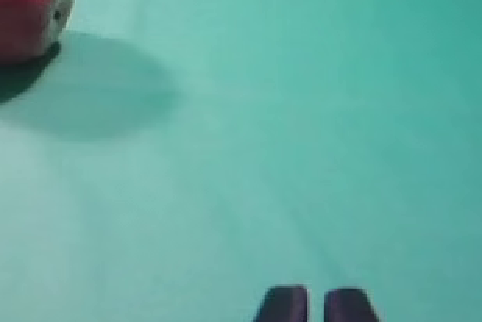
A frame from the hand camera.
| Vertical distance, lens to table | 233 mm |
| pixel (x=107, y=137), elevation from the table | 0 mm |
